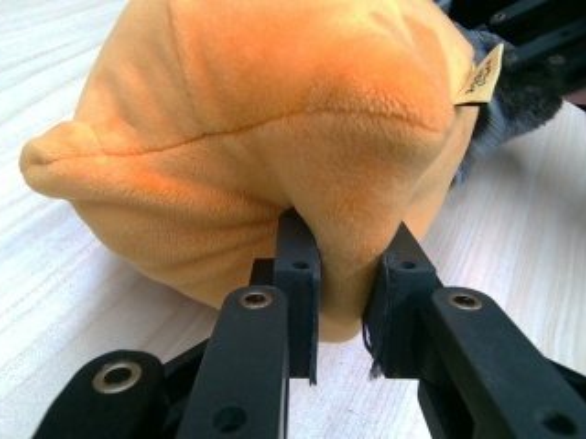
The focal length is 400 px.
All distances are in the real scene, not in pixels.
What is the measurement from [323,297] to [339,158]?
0.034 m

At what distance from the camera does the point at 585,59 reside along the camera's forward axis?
176mm

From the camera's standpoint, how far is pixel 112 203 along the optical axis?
0.094 meters

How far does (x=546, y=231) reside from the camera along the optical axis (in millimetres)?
251

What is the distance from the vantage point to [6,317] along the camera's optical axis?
134 millimetres

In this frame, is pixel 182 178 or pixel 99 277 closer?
pixel 182 178

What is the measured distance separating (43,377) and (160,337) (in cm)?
3.7

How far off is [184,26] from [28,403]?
119 millimetres

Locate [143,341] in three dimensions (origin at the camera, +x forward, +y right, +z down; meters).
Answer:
(0.142, -0.053, 0.043)

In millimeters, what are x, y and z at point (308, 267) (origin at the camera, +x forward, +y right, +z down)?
(78, 3, 10)

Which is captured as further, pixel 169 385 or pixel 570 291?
pixel 570 291

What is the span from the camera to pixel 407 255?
3.27 inches

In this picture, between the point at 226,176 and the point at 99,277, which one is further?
the point at 99,277

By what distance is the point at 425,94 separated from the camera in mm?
70

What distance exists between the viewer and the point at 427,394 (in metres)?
0.073

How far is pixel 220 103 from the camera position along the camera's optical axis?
101 mm

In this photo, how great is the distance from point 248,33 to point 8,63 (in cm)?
16.7

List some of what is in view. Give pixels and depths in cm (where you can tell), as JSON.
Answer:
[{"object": "small tan tag", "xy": [486, 77]}, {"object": "grey cloth", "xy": [500, 117], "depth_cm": 20.7}, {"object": "orange plush", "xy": [281, 117], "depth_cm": 8.0}]
